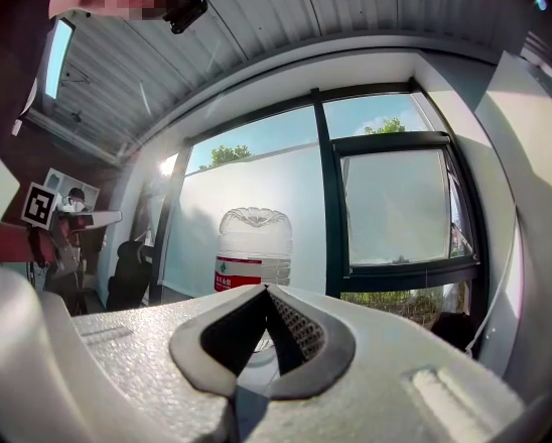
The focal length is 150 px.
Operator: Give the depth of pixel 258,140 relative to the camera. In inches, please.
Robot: ~49.6 inches
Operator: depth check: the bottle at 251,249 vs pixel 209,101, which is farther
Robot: Pixel 209,101
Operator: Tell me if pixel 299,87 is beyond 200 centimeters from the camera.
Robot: No
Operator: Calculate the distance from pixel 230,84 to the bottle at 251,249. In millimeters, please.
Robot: ~1585 millimeters
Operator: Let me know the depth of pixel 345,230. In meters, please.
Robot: ~0.792 meters
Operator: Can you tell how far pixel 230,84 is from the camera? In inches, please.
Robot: ~43.0 inches
